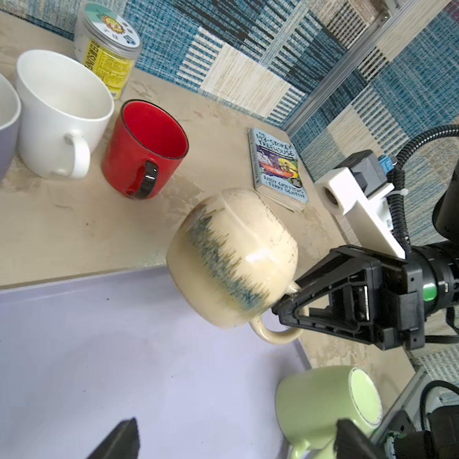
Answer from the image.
(1) If a portrait-mode effect kept the foreground crisp and blurred the background, which of the cream mug at 232,256 or the red mug at 150,136 would end up sharper?
Solution: the cream mug
(2) A horizontal scan of the image sees the red mug at 150,136 before the cream mug at 232,256. At which edge, right or left, does the scan finish?
Solution: right
(3) Scanning the picture left to right like English text, which would you reach first, the cream mug at 232,256 or the red mug at 150,136?
Solution: the red mug
(4) If this image were a map with north pointing down, which of the cream mug at 232,256 or the red mug at 150,136 would lie further north?
Solution: the cream mug
(5) If I pad the canvas so the lavender tray at 68,356 ends up centred, which side needs no padding, right or left?
Solution: right
